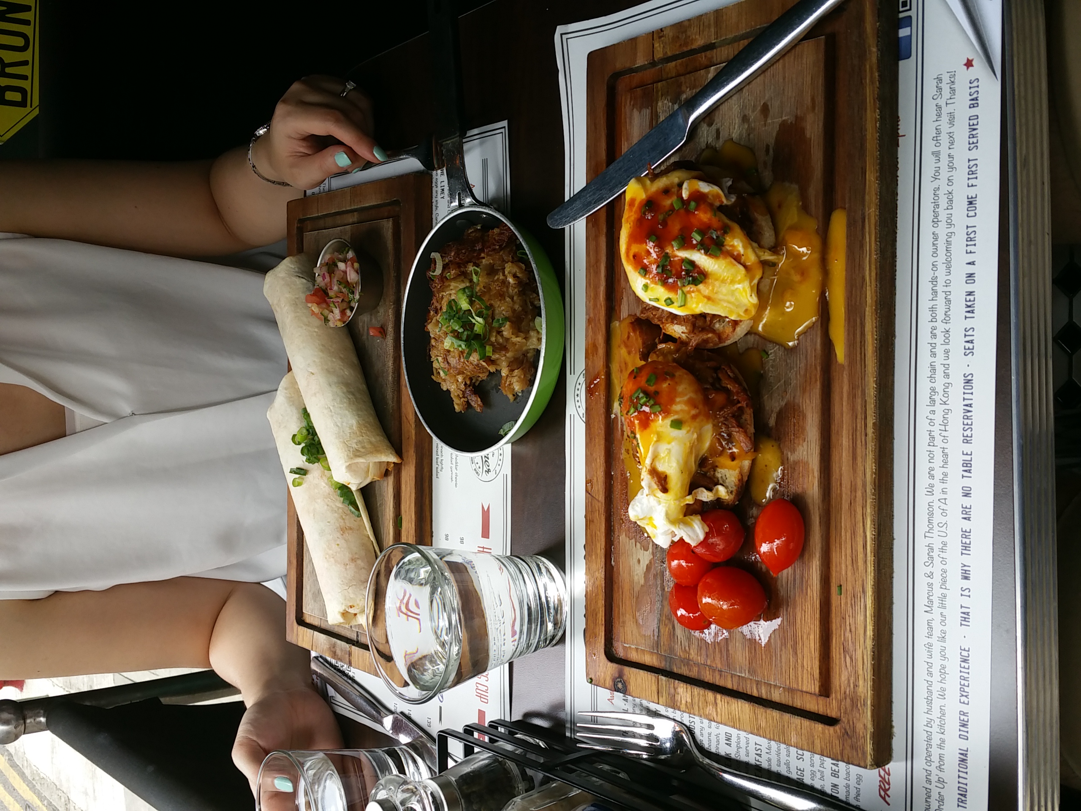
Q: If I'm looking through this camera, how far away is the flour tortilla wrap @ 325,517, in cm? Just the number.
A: 53.0
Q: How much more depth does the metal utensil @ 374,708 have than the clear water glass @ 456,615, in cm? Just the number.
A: 12.6
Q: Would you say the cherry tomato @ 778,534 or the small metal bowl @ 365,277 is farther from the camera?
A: small metal bowl
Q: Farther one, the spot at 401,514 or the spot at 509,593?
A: spot at 401,514
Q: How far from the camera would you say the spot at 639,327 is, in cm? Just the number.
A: 39.5
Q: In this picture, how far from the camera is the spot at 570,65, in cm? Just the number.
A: 42.4
